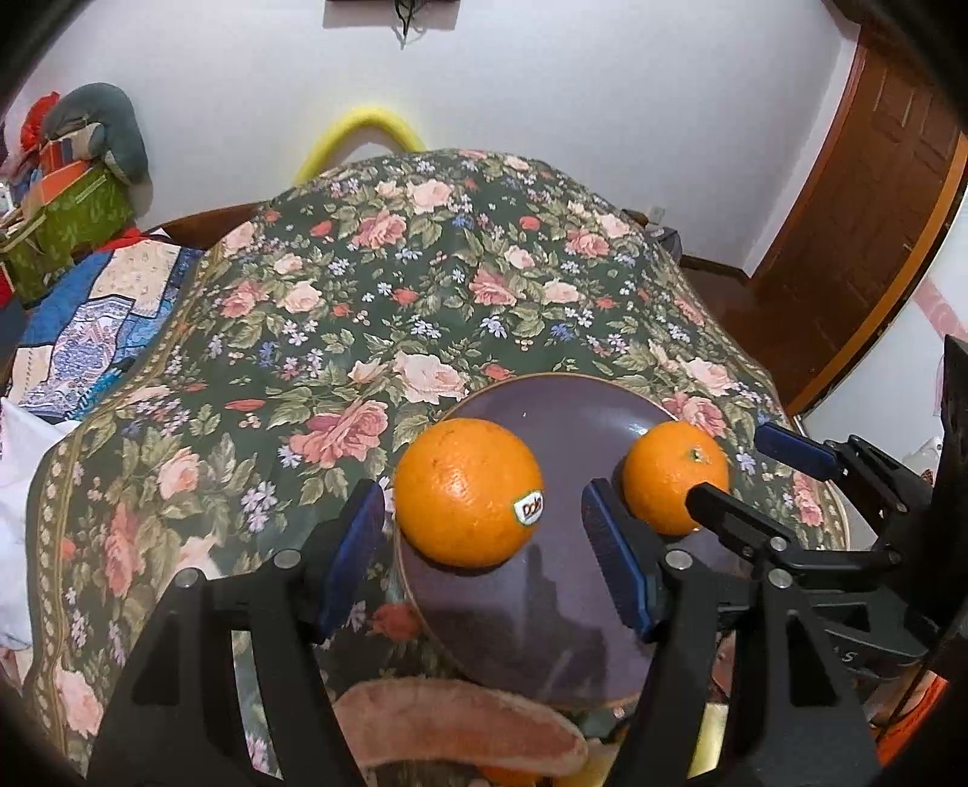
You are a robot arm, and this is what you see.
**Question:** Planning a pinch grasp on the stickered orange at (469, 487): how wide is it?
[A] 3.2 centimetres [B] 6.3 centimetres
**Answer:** B

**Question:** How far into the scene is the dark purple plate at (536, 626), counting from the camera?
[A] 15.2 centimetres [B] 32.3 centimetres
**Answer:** A

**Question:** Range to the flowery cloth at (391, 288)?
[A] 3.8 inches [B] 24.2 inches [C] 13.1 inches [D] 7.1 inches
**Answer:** C

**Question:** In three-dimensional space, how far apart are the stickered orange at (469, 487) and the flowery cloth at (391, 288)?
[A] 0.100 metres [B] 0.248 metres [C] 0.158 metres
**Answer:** B

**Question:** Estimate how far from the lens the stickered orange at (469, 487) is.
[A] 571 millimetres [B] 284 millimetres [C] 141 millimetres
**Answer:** C

